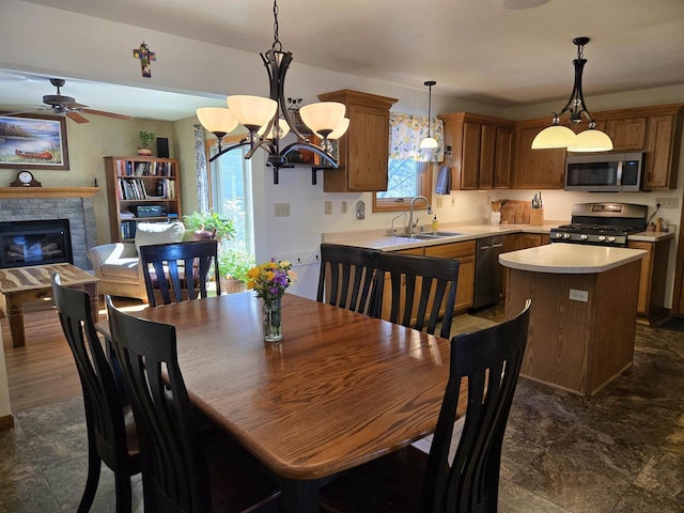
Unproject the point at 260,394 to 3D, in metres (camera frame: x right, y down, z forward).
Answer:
(-0.24, 0.40, 1.29)

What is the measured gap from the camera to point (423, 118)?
474cm

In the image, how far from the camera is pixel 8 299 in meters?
3.56

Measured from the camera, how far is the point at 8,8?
2.39 m

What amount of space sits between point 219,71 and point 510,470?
309 cm

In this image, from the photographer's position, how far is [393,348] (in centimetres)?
166

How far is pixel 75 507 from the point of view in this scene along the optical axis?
1896 millimetres

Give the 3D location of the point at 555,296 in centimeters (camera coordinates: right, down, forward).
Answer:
(141, 27, 295)

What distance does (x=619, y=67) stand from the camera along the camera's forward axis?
12.6 feet

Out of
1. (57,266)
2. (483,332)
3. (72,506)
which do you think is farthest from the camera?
(57,266)

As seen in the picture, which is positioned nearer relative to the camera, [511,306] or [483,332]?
[483,332]

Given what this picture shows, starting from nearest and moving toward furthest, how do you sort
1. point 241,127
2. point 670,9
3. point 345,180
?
point 670,9, point 345,180, point 241,127

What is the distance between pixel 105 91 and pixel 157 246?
3336 mm

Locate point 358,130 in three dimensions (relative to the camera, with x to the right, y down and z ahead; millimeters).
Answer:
(139, -1057, 3758)

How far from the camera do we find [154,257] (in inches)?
96.9

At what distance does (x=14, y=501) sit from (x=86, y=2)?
2.50 metres

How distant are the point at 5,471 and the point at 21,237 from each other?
4.87 m

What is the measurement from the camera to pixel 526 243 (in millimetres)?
5125

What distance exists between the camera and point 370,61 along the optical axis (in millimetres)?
3600

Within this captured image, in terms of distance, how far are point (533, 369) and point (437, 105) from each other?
3070mm

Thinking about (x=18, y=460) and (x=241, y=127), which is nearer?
(x=18, y=460)

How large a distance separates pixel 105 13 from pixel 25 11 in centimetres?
39

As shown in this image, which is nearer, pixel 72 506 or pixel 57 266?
pixel 72 506
